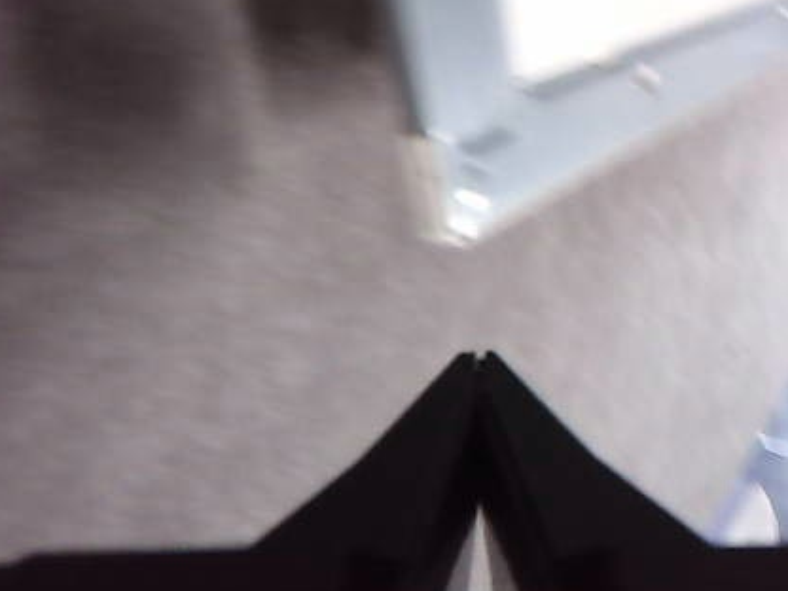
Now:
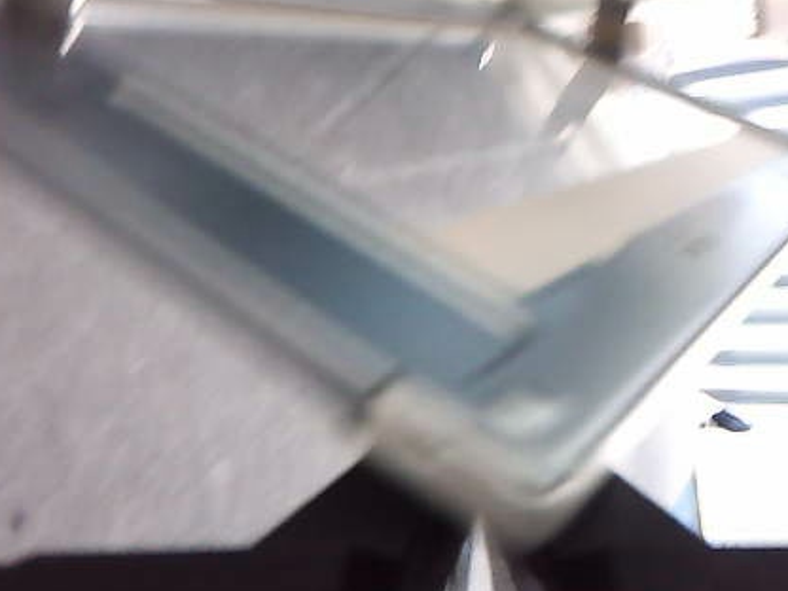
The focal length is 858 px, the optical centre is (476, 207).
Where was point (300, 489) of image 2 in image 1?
[608, 112]
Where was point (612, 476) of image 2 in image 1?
on the gripper
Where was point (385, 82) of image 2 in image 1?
out of view
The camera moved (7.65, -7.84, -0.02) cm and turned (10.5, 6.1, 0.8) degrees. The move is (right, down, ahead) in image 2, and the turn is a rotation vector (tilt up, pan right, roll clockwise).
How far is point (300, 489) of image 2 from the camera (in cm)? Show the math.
In image 1: (608, 112)
Lens distortion: small
Corrected for the turn = (608, 112) rotated by (-10.5, -6.1, -0.8) degrees = (515, 269)
Disparity in y = 269 - 489 = -220 px
Pixels from centre = 269 - 207 = 62 px
Depth = (focal length * move down - pixels from centre * move ahead) / disparity = (858 * (-7.84) - 62 * (-0.02)) / (-220) = (-6726.72 - (-1.24)) / (-220) = -6725.48 / (-220) = 30.6 cm
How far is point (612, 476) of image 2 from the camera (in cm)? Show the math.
In image 1: it moves with the camera, so can't triangulate
Depth ≈ 9.2 cm
